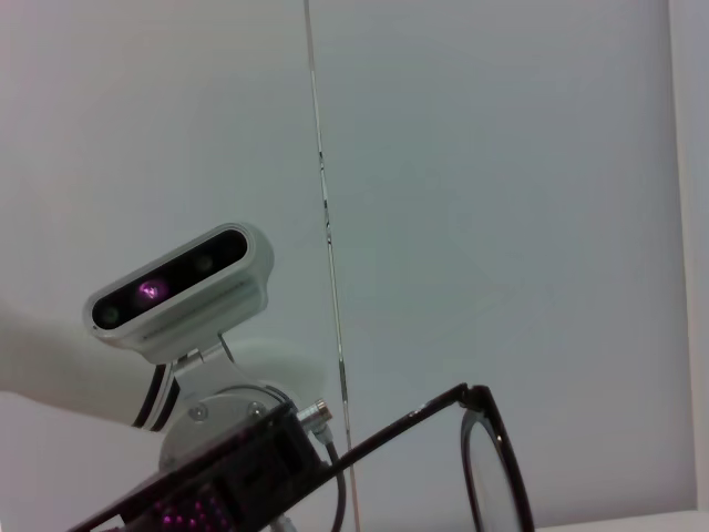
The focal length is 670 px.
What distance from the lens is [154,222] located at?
71.1cm

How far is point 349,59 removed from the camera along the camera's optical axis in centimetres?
70.0

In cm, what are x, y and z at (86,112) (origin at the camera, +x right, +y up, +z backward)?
(-28.0, 15.8, -69.0)

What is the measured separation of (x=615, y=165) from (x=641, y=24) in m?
0.150

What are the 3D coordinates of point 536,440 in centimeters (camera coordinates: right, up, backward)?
(20.2, -20.0, -78.0)

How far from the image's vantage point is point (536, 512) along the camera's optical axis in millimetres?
790

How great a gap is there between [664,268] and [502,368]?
0.709 ft

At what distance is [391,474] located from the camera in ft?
2.520

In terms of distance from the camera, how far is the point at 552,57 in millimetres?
721

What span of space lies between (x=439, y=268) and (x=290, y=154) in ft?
0.671

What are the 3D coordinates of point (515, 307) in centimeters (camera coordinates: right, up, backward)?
(17.4, -4.5, -75.9)

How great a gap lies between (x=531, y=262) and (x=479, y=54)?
0.232 meters

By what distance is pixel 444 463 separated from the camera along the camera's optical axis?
2.535ft

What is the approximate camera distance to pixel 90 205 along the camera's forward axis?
70.4cm

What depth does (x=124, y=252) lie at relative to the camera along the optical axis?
713 millimetres

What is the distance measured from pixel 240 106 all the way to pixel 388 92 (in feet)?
0.508

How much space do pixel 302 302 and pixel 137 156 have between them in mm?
229

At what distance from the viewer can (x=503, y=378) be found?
30.22 inches
